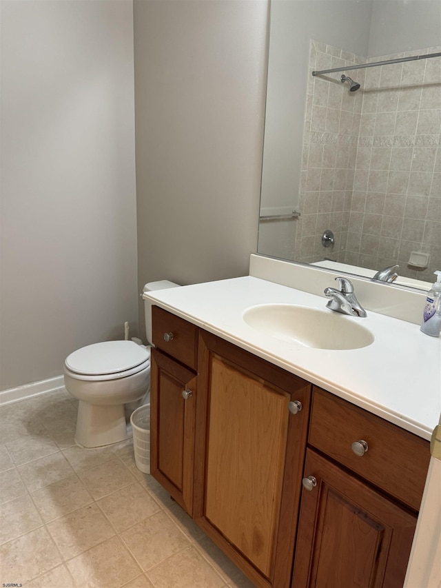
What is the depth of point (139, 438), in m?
1.964
